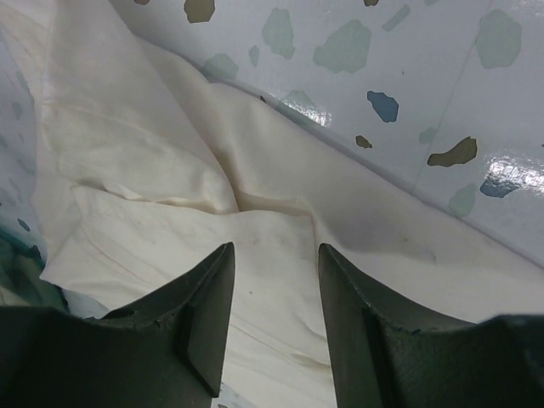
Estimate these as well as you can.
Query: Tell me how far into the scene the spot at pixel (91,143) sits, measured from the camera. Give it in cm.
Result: 13.1 cm
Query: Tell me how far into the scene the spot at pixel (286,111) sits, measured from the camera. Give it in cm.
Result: 15.6 cm
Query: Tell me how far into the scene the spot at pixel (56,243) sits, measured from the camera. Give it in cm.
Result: 29.4 cm
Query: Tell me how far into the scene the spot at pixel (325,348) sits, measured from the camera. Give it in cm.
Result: 18.7 cm
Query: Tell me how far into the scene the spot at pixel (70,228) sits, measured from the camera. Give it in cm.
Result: 27.8 cm
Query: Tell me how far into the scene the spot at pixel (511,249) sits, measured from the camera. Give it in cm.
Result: 14.6 cm
